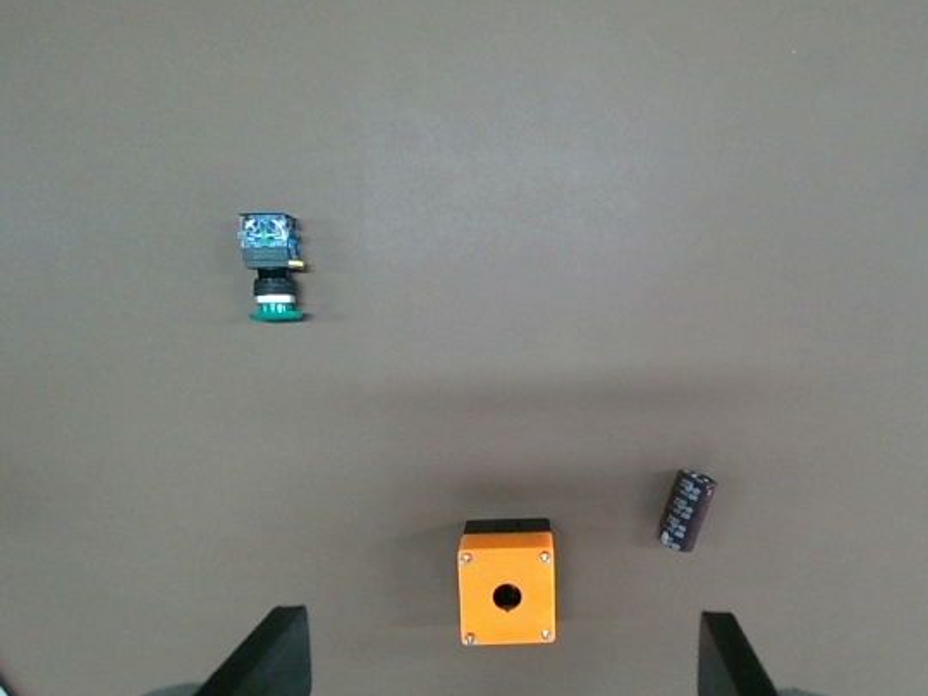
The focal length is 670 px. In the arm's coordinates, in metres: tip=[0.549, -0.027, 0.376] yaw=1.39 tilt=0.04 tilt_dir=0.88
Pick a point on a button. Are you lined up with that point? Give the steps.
Button: at (268, 268)
Spot straight below the gripper: (520, 396)
Offset right in the image ≈ -0.185 m
Offset up in the image ≈ 0.103 m
Image right, in the arm's axes = (cos(yaw), sin(yaw)) = (cos(1.39), sin(1.39)) = (0.180, 0.984)
Image up, in the arm's axes = (-sin(yaw), cos(yaw)) = (-0.984, 0.180)
Move = offset right × image right + offset up × image up = -0.185 × (0.180, 0.984) + 0.103 × (-0.984, 0.180) = (-0.135, -0.164) m
Target = tip + move = (0.549, -0.027) + (-0.135, -0.164) = (0.414, -0.191) m
Length of the move = √((-0.135)² + (-0.164)²) = 0.212 m
Lined up (within 0.02 m)? 0.212 ≥ 0.02, so no
